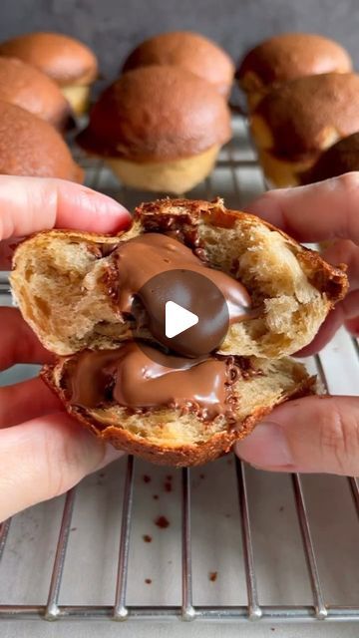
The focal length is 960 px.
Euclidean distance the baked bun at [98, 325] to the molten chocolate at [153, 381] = 28mm
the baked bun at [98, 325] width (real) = 79mm
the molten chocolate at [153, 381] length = 42mm
